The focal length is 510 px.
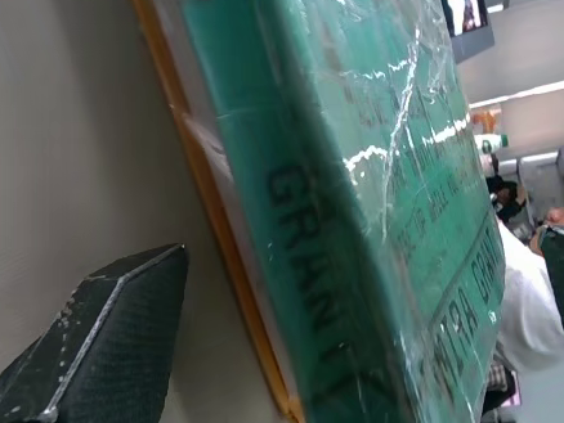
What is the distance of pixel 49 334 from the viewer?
0.07 m

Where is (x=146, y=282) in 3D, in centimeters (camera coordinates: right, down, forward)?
(-2.1, 1.1, 8.2)

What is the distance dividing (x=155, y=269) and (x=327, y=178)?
0.105ft

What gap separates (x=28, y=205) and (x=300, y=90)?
5.0 cm

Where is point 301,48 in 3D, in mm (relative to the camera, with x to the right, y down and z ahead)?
(3, -25, 79)

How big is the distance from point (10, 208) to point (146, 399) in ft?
0.13

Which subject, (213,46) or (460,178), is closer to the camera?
(213,46)

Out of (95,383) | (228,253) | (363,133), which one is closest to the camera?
(95,383)

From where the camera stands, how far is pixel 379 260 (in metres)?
0.08

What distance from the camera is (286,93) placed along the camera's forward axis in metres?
0.08

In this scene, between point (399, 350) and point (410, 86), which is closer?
point (399, 350)

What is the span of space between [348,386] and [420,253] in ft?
0.11

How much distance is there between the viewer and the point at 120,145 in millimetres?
108

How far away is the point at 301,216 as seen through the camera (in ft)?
0.27

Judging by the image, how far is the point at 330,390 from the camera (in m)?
0.08

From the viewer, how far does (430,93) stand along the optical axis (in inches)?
5.75

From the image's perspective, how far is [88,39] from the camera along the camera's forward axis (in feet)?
0.35

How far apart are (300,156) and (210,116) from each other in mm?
16

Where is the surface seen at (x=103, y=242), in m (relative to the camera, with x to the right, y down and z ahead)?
(-0.034, 0.006, 0.100)

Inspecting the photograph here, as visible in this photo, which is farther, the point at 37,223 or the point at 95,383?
the point at 37,223

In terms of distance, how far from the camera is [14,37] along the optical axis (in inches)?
3.72

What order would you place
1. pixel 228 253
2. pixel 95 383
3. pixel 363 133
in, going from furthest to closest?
pixel 228 253
pixel 363 133
pixel 95 383
